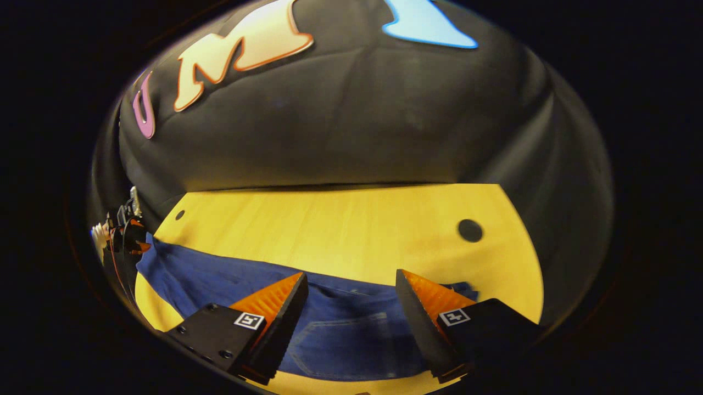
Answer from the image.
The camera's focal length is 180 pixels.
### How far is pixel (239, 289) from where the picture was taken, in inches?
7.8in.

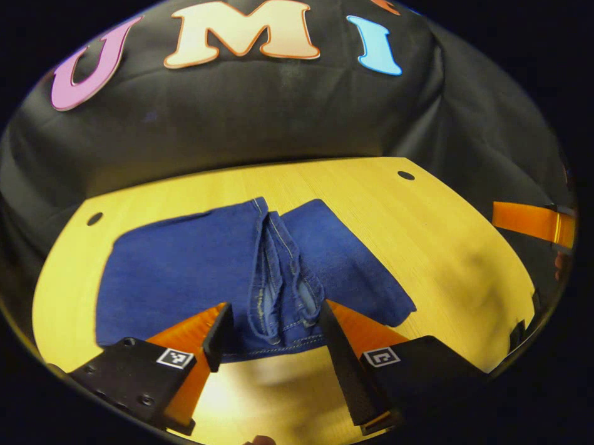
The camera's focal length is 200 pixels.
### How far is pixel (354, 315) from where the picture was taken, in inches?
4.5in.

